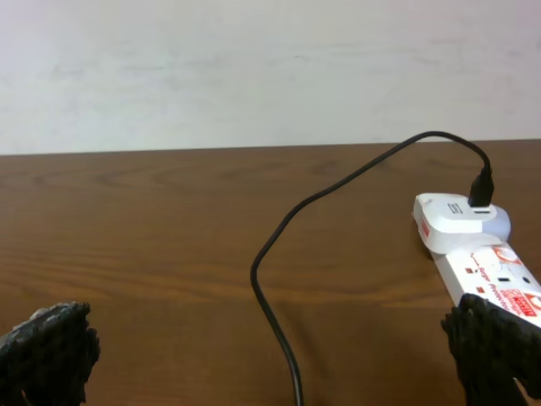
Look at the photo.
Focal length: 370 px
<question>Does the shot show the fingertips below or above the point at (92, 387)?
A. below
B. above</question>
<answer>B</answer>
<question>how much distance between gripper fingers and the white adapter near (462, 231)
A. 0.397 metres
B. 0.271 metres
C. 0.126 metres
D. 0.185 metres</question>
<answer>B</answer>
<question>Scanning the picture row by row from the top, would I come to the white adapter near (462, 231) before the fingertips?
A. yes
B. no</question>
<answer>A</answer>
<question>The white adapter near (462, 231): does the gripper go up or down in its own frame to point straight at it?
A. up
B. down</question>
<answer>B</answer>
